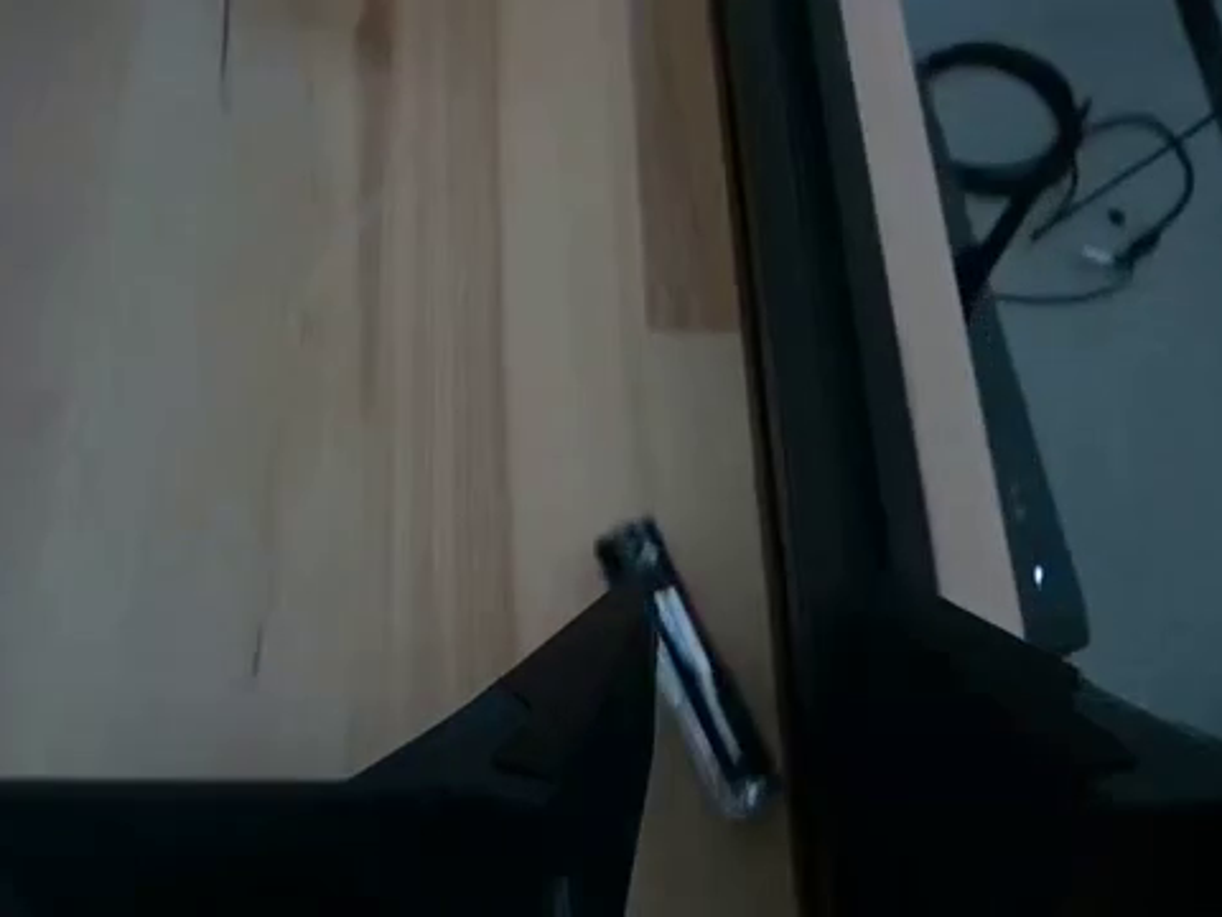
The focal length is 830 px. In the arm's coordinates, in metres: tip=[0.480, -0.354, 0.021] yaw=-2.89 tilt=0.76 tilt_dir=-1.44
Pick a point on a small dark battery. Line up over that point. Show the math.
Small dark battery: pixel (701, 696)
Spot straight below the gripper: (727, 630)
Gap right in the picture: about -0.005 m
Gap up in the picture: about -0.010 m
Picture right, in the arm's axes = (cos(yaw), sin(yaw)) = (cos(-2.89), sin(-2.89)) = (-0.969, -0.249)
Picture up, in the arm's axes = (-sin(yaw), cos(yaw)) = (0.249, -0.969)
Move = gap right * picture right + gap up * picture up = -0.005 * (-0.969, -0.249) + (-0.010) * (0.249, -0.969) = (0.002, 0.011) m
Goal = tip + move = (0.480, -0.354) + (0.002, 0.011) = (0.482, -0.343) m
Distance to move = sqrt(0.002^2 + 0.011^2) = 0.011 m
Lined up already (within 0.02 m)? 0.011 < 0.02, so yes
